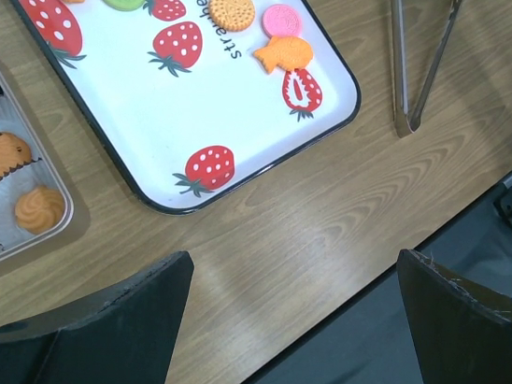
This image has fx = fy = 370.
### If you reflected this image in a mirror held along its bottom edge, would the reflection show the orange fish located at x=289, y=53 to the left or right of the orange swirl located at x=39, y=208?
right

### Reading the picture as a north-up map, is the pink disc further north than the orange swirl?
yes

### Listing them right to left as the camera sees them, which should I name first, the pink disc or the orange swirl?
the pink disc

